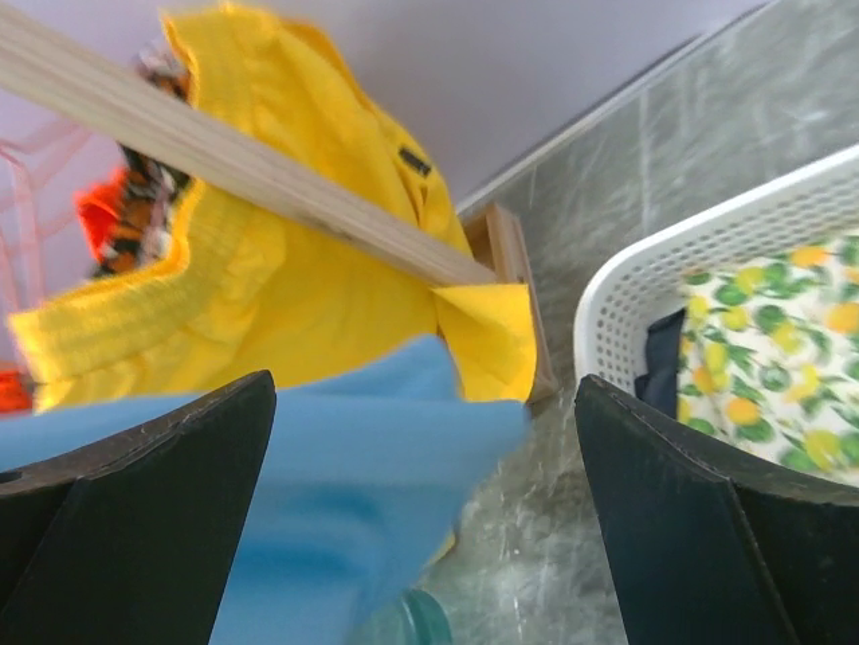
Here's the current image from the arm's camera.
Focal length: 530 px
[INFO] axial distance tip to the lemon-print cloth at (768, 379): 13 cm
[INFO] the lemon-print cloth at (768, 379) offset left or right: Right by 25 cm
